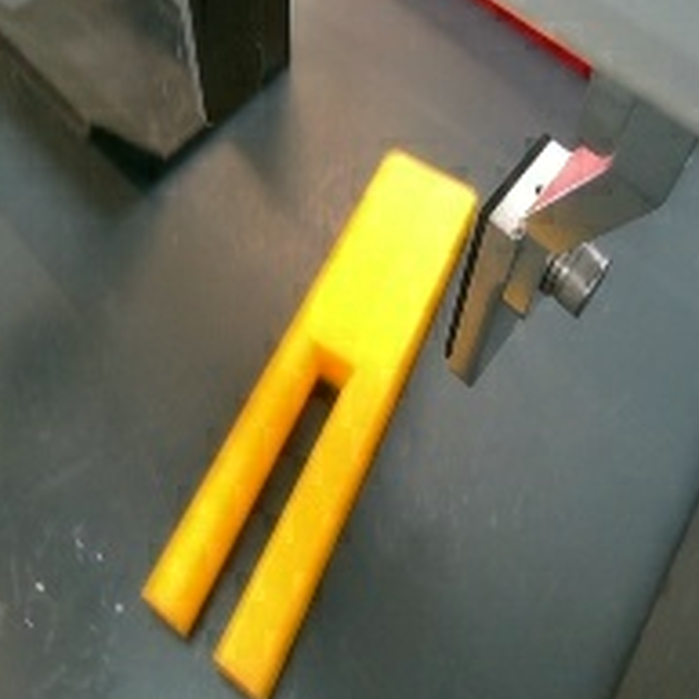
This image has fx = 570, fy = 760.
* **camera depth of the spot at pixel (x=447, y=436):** 189 mm.
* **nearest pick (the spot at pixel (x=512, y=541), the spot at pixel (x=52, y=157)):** The spot at pixel (x=512, y=541).
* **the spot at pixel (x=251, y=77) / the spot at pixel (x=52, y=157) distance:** 106 mm.
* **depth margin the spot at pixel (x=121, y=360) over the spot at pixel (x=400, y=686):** 35 mm.
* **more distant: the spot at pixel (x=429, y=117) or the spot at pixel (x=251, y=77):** The spot at pixel (x=429, y=117).
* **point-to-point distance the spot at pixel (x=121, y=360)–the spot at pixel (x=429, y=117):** 154 mm.
